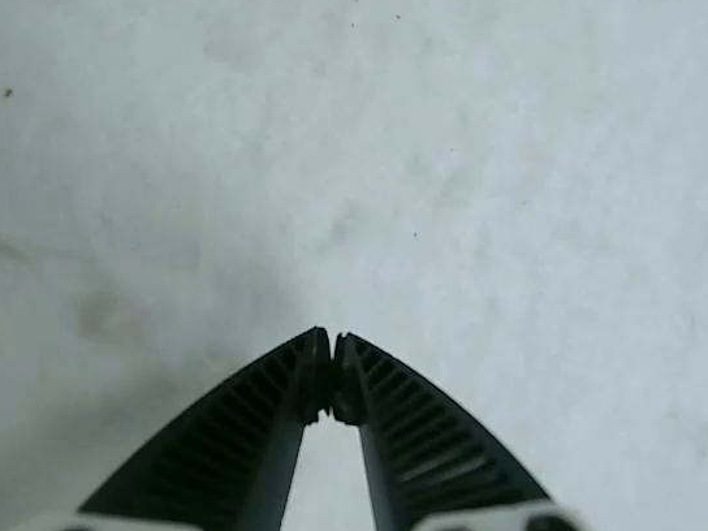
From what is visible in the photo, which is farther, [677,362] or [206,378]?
[677,362]

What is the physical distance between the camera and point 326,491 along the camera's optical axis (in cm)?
14.6

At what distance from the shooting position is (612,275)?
18.7 centimetres

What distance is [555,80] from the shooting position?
0.186 metres

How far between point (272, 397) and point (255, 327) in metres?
0.035

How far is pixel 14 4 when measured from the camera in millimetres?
132

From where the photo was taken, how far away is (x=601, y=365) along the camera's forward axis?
0.182 meters

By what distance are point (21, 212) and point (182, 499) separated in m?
0.078

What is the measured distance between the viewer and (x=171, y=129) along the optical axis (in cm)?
14.2

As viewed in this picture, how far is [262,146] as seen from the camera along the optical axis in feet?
0.490

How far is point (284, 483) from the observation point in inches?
4.39

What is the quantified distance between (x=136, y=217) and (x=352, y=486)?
8.5 cm

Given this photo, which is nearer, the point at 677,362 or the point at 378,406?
the point at 378,406

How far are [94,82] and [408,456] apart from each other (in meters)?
0.109

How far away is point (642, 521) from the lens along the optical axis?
182 mm

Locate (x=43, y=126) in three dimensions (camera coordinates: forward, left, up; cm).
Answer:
(13.2, 6.9, 3.1)

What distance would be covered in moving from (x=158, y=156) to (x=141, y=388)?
54 mm

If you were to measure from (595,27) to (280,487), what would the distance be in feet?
0.570

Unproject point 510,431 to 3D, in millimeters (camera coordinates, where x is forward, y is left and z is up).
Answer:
(168, -45, -48)

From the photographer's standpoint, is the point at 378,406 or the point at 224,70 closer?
the point at 378,406

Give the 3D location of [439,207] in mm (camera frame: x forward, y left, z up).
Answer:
(166, -24, 16)
